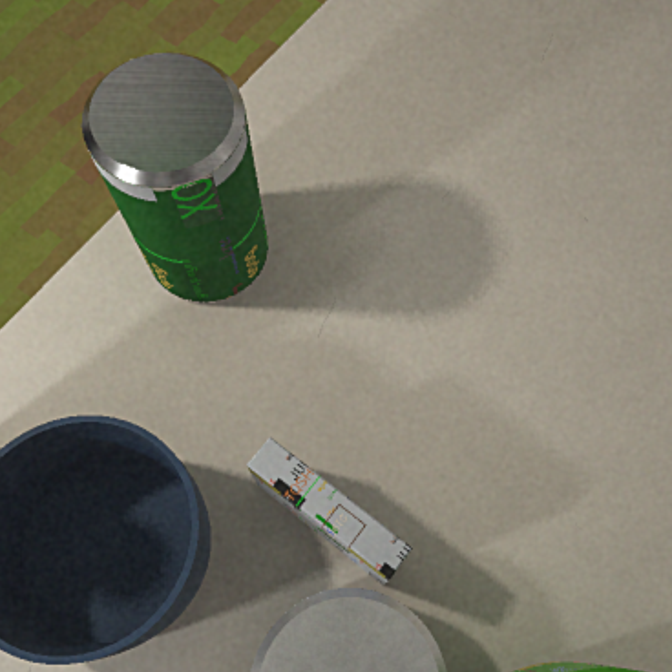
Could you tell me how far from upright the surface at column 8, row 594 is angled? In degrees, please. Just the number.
5
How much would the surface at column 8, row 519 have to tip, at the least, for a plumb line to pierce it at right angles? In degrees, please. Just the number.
85
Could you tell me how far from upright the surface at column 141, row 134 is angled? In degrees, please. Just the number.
90
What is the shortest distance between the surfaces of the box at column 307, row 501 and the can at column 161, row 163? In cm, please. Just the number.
9.2
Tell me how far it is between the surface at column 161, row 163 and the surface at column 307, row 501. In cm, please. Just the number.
15.1
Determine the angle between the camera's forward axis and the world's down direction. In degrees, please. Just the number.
21
